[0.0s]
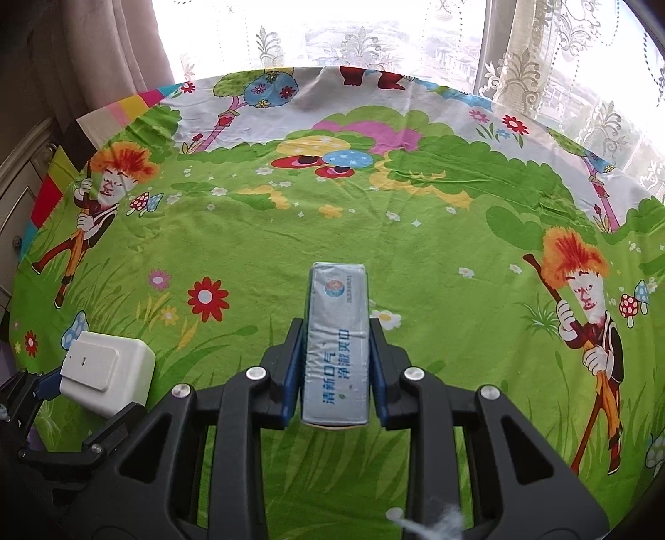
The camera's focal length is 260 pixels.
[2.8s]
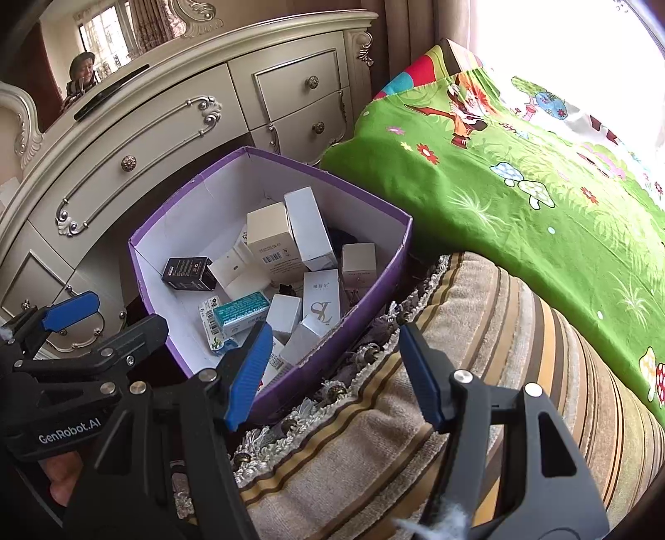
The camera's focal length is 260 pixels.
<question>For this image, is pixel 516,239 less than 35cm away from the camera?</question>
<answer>yes</answer>
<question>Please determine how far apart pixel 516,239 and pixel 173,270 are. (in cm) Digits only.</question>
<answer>45</answer>
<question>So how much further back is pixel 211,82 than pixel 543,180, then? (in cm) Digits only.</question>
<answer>5</answer>
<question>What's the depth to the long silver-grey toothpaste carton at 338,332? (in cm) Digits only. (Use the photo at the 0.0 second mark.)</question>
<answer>10</answer>
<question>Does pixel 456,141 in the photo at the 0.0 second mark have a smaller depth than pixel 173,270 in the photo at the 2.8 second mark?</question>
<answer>yes</answer>
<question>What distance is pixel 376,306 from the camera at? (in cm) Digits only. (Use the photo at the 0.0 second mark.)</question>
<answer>16</answer>
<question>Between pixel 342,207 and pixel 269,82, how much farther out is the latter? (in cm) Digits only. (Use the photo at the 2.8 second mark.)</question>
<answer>6</answer>
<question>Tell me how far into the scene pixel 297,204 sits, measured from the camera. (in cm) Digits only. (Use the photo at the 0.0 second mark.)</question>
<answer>22</answer>
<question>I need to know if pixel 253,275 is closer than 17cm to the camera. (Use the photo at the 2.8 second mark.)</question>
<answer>no</answer>
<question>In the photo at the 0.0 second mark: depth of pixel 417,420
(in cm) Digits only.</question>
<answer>6</answer>
